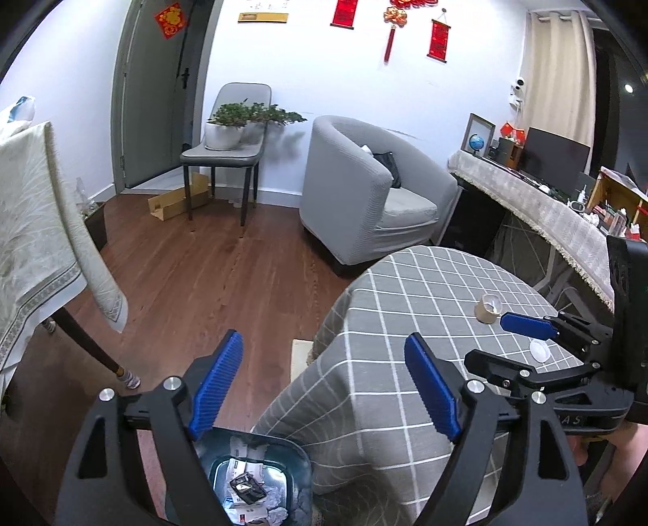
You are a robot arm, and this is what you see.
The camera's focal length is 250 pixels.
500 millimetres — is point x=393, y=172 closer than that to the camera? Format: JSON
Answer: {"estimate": false}
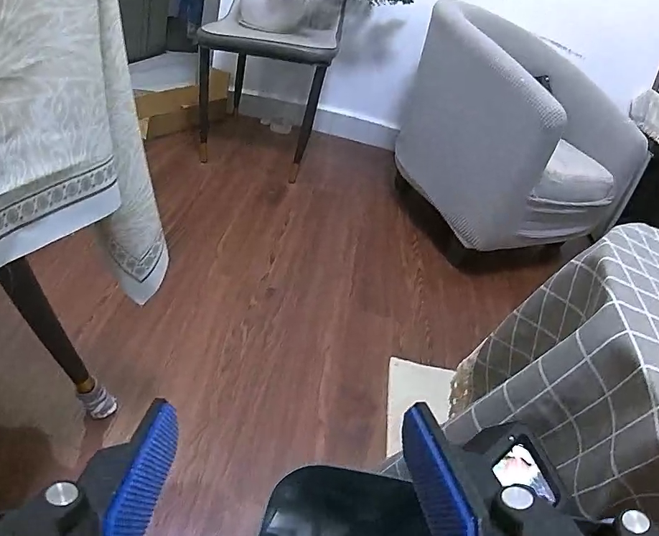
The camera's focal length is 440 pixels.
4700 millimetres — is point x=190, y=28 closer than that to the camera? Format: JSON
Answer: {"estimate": true}
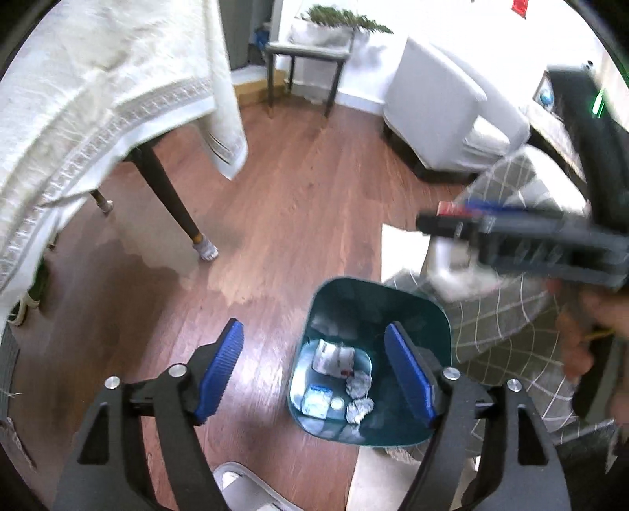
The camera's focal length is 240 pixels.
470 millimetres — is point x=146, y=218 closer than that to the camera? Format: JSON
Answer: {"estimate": false}
